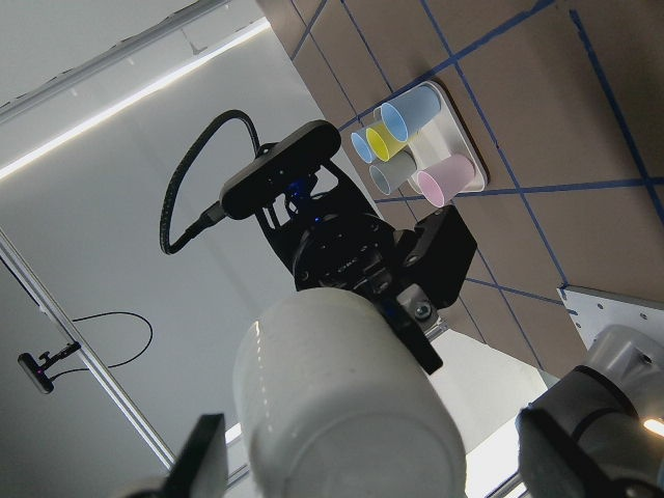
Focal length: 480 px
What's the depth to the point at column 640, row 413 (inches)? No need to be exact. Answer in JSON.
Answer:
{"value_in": 27}
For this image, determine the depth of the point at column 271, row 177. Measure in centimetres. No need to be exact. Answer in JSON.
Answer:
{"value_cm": 30}
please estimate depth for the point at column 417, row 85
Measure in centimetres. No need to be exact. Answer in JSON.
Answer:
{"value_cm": 85}
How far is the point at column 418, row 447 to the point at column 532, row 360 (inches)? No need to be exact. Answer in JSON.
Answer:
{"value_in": 44}
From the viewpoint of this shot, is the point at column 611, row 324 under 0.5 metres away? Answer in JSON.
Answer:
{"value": false}
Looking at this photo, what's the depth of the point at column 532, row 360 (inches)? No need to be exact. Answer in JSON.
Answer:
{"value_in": 45}
